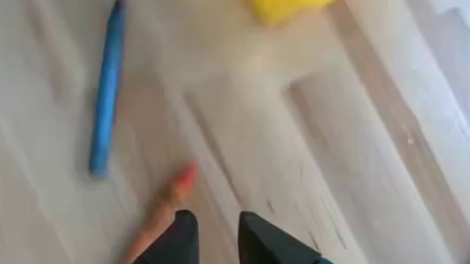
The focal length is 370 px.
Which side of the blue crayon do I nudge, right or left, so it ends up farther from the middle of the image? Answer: right
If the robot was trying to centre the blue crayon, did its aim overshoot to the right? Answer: yes
